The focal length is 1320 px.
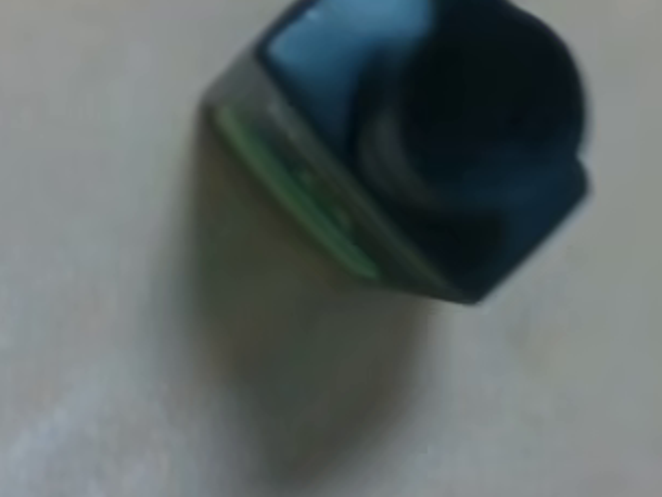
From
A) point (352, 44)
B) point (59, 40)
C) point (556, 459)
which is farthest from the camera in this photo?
point (556, 459)

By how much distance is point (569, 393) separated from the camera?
0.346 meters

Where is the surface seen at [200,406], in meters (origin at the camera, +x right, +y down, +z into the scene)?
(-0.031, 0.038, 0.325)

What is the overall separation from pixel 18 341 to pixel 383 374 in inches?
3.46

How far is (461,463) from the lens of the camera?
340mm

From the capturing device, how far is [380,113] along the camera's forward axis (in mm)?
211

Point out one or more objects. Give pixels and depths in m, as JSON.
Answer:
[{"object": "bottle", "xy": [409, 124], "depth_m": 0.201}]

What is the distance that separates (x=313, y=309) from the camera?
33.1cm

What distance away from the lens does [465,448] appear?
0.340 metres

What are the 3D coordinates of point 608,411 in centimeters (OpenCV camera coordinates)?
(7.4, 4.3, 34.9)

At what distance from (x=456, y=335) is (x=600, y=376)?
0.042 metres

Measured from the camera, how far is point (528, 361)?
1.127 ft

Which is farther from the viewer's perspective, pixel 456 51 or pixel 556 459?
pixel 556 459

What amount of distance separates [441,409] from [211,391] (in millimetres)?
59

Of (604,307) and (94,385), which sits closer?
(94,385)

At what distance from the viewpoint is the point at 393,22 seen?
9.16 inches

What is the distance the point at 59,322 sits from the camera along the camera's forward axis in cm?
31.8
